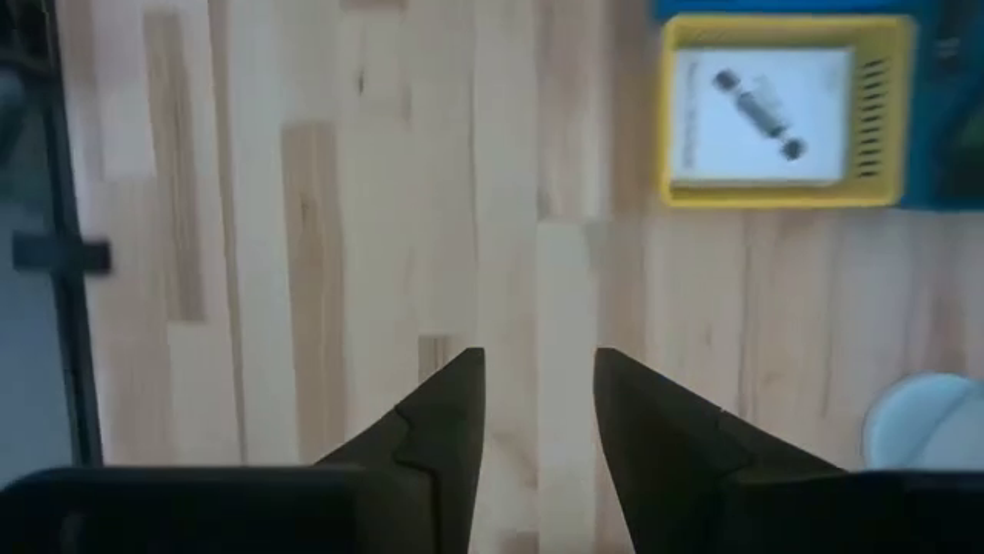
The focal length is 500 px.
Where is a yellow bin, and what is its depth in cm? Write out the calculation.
Location: (880, 36)
Endpoints: (657, 110), (907, 112)
Size in the image = sqrt((907 - 657)^2 + (112 - 110)^2) = 250 px
Real size: about 15.5 cm
Depth = focal length * real size / size in the image = 500 * 15.5 / 250 = 31.0 cm
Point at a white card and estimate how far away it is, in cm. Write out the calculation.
Location: (760, 106)
Endpoints: (673, 113), (848, 117)
Size in the image = sqrt((848 - 673)^2 + (117 - 113)^2) = 175 px
Real size: about 11.7 cm
Depth = focal length * real size / size in the image = 500 * 11.7 / 175 = 33.4 cm
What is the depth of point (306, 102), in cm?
34.2
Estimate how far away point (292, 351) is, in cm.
36.0
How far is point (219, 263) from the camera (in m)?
0.35
